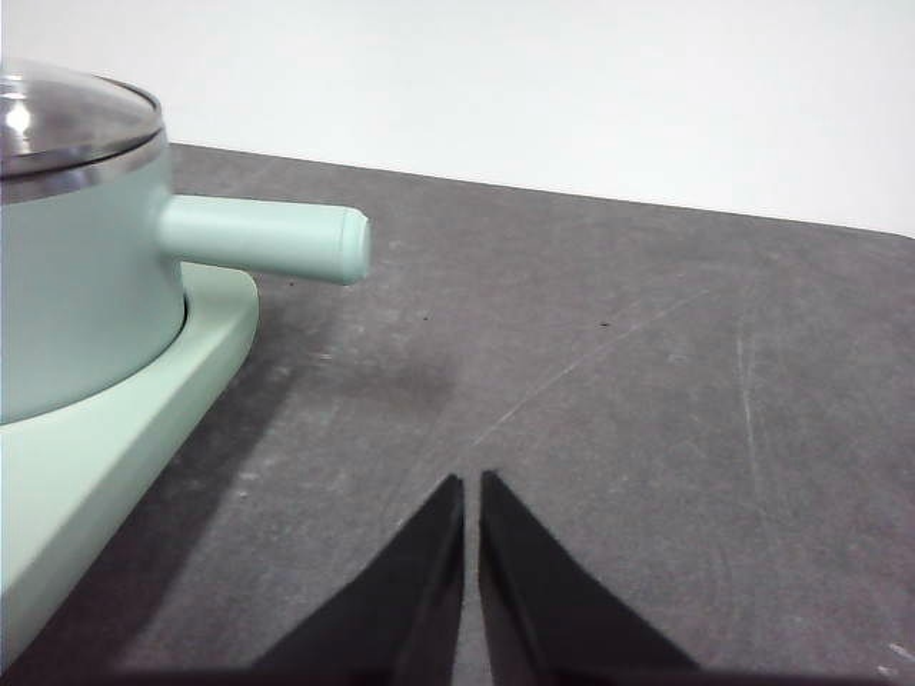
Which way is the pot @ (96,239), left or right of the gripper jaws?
Left, as far as I can tell.
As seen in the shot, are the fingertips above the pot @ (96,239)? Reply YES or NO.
NO.
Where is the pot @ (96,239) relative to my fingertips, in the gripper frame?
Shift 13.2 centimetres to the left, 2.3 centimetres up and 12.2 centimetres forward.
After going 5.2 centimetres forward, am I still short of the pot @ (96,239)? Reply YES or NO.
YES
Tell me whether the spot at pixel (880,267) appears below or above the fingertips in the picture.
The spot at pixel (880,267) appears above the fingertips in the picture.
